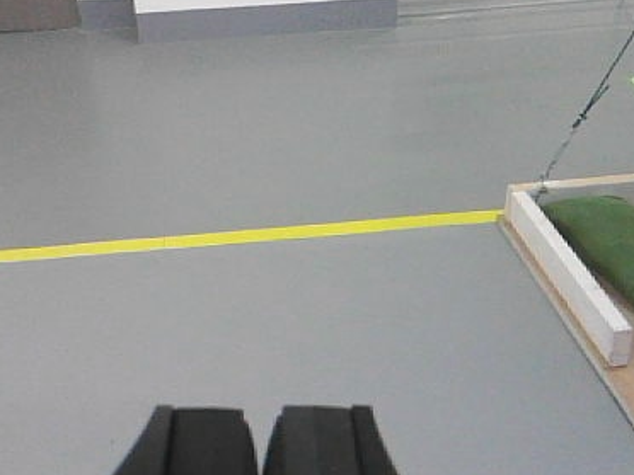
- Depth to the spot at pixel (109, 41), please. Answer in m.
- Approximately 3.07 m
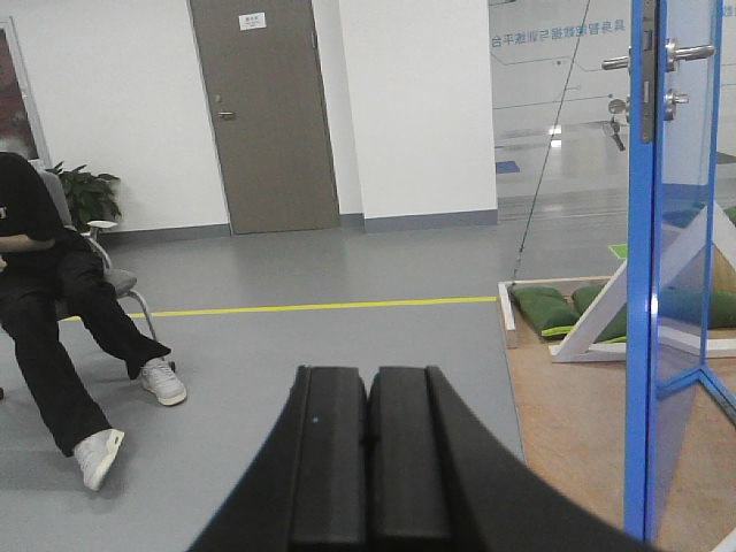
- Depth to the spot at pixel (248, 150), please. Answer in m.
- Approximately 4.46 m
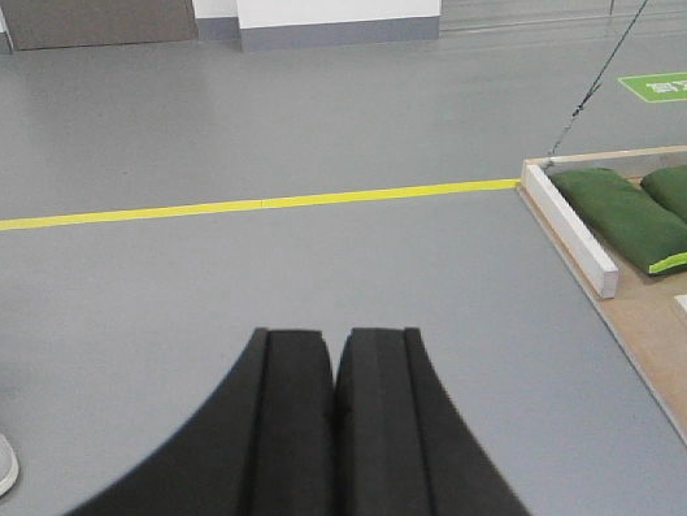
- Depth to the spot at pixel (187, 178), please. Answer in m.
- Approximately 2.01 m
